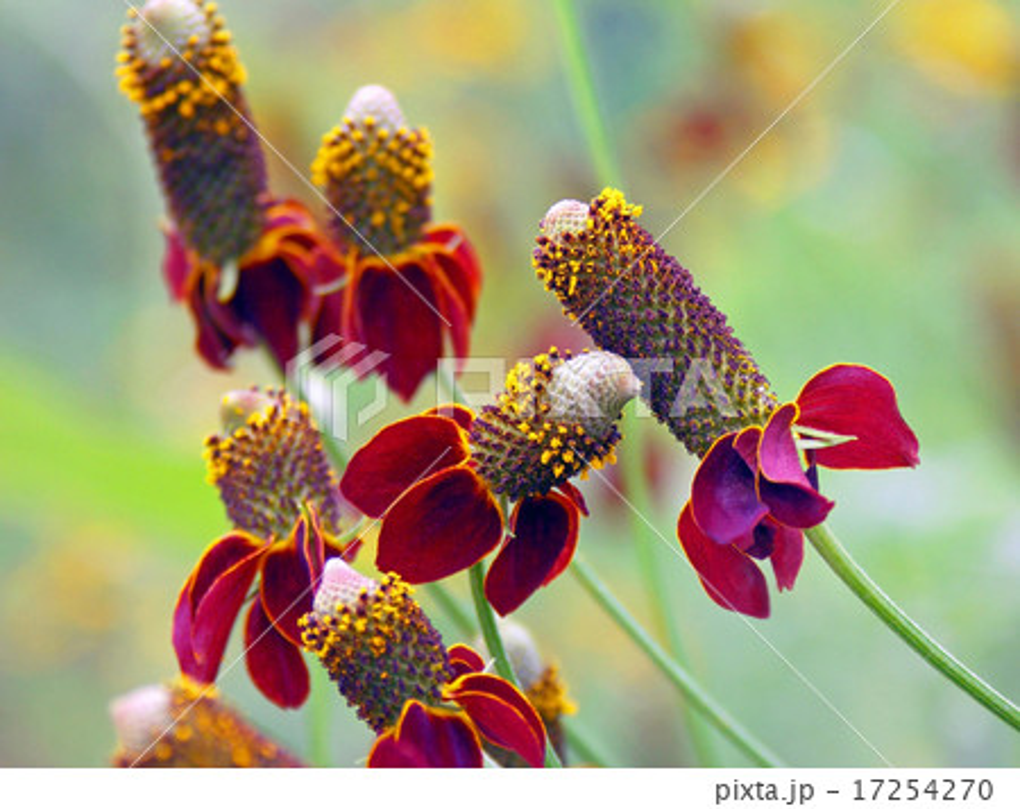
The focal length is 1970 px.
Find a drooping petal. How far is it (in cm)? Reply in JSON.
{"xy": [198, 594], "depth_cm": 21.2}
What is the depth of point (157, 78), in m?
0.244
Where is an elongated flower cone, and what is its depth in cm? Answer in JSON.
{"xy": [651, 318], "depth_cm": 19.3}
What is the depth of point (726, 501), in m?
0.188
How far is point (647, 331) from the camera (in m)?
0.193
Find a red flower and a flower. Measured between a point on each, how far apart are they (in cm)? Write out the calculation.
Red flower: pixel (391, 248), depth ≈ 24.6 cm
Flower: pixel (717, 402), depth ≈ 19.3 cm
Offset in the image plane ≈ 4.0 cm
Depth offset = 24.6 - 19.3 = 5.3 cm
Total distance = √(offset in the image plane² + depth offset²) = √(4.0² + 5.3²) = 6.6 cm
